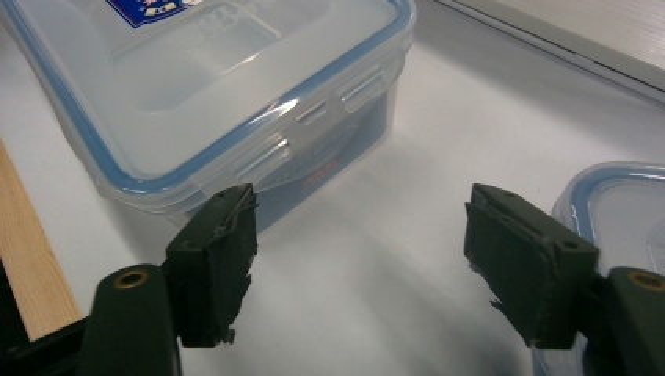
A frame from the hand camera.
Operator: How far into the scene is the surface at (289,259), counting from the camera?
A) 73 cm
B) 158 cm
C) 15 cm
D) 33 cm
Robot: C)
Operator: please estimate depth for the surface at (491,237)
A) 15 cm
B) 9 cm
Robot: B)
Operator: Pick the farther one: the surface at (82,273) or the surface at (518,97).
A) the surface at (82,273)
B) the surface at (518,97)
Robot: B)
Operator: the depth at the surface at (392,110)?
A) 19 cm
B) 39 cm
Robot: A)
Operator: Give an estimate of the distance between the surface at (392,110) and the surface at (356,303).
A) 10 cm
B) 5 cm
Robot: A)
Operator: How far is the surface at (356,303) from me, looking through this camera?
A) 29 cm
B) 7 cm
C) 59 cm
D) 14 cm
Robot: D)
Operator: What's the 3D distance the surface at (496,342) to the surface at (82,273)?
A) 18 cm
B) 11 cm
C) 30 cm
Robot: A)
